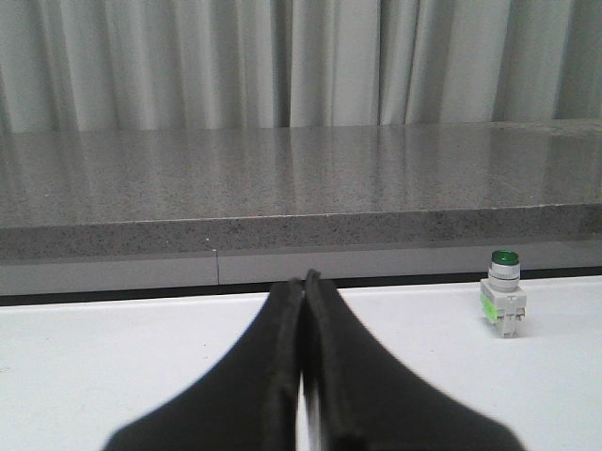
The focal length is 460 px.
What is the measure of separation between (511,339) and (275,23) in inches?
33.68

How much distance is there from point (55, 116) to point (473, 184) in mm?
979

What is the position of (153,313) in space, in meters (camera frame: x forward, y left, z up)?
(0.508, 0.162, -0.119)

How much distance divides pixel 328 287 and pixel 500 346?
0.388 m

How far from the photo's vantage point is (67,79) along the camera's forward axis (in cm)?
107.2

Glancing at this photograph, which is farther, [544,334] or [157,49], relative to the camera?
[157,49]

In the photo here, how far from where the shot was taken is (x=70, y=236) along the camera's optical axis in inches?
19.84

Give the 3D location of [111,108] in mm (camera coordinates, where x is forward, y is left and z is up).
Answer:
(1117, 458, 231)

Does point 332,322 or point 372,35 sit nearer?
point 332,322

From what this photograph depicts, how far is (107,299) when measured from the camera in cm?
54.4

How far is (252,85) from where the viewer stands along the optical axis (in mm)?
1112

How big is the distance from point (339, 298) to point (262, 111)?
1.048 m

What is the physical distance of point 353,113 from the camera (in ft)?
3.695

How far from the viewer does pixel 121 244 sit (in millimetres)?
512

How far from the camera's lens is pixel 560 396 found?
0.373 m

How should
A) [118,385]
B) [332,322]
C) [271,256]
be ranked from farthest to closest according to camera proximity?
1. [271,256]
2. [118,385]
3. [332,322]

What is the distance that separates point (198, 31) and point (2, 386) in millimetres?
851

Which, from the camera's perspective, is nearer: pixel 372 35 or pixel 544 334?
pixel 544 334

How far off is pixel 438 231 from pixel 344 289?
0.129m

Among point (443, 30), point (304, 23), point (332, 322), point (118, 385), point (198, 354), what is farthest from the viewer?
point (443, 30)

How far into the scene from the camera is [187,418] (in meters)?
0.061

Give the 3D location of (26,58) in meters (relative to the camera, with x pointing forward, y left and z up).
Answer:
(1.045, 0.618, 0.328)

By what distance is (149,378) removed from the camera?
1.336 ft
